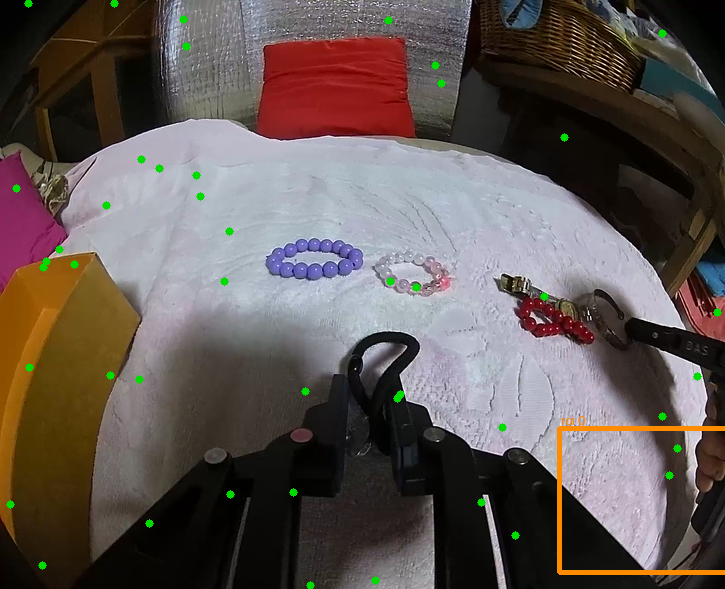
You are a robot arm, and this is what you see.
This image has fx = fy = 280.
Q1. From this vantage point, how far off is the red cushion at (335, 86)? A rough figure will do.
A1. approximately 52 cm

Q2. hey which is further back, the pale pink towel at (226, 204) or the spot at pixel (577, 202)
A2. the spot at pixel (577, 202)

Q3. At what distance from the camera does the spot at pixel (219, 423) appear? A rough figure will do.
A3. approximately 11 cm

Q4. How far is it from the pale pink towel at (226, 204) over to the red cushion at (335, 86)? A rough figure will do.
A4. approximately 53 cm

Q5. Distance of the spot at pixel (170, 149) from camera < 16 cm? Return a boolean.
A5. false

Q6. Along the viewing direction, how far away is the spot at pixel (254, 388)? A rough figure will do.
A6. approximately 13 cm

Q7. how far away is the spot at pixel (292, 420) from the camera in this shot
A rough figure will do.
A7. approximately 12 cm

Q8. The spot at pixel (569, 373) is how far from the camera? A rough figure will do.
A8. approximately 14 cm

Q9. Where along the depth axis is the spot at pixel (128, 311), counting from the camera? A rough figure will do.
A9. approximately 13 cm

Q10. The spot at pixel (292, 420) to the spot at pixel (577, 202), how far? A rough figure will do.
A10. approximately 52 cm

